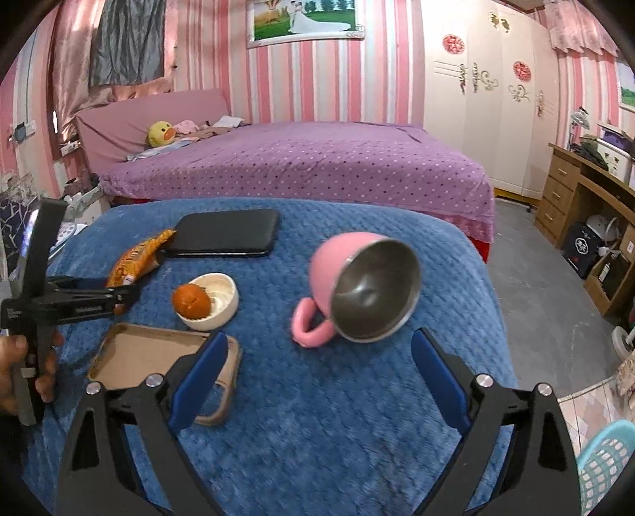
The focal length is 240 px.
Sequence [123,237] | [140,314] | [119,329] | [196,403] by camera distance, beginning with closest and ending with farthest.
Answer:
1. [196,403]
2. [119,329]
3. [140,314]
4. [123,237]

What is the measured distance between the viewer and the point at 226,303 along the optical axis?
19.5 cm

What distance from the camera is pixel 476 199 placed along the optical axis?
0.739m

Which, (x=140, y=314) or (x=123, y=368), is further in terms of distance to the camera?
(x=140, y=314)

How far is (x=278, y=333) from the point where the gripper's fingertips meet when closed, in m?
0.072

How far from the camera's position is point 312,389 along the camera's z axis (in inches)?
5.86

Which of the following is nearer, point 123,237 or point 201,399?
point 201,399

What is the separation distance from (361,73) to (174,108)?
76.18 inches

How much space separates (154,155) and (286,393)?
169.6 cm

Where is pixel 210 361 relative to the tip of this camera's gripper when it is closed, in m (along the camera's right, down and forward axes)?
(-0.046, 0.005, -0.041)

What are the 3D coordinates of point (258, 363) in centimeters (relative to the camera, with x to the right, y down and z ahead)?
(-4.4, 7.6, 16.7)

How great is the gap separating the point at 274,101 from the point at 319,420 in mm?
3013

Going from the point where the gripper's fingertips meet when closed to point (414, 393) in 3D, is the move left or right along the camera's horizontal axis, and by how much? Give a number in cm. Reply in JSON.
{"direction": "right", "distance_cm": 6.3}

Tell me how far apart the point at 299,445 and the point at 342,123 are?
7.517ft

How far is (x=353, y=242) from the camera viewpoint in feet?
0.537

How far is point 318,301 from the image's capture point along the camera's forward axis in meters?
0.173

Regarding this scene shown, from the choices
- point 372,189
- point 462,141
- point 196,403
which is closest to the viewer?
point 196,403

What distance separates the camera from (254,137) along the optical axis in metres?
1.328

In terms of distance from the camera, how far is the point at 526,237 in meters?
1.281

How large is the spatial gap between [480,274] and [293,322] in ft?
0.765

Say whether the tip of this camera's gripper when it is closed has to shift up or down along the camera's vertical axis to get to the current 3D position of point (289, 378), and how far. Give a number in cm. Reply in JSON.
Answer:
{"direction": "down", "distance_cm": 4.6}

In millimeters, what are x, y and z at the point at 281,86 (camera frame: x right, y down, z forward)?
(-422, -1986, 2252)

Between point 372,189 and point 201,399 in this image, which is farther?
point 372,189

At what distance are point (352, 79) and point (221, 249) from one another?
270.2 cm

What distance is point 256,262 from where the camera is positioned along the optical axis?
265 millimetres

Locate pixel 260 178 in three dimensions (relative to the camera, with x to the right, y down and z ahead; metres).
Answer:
(-0.219, -0.314, 0.882)

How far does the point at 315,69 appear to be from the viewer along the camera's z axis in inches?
81.95
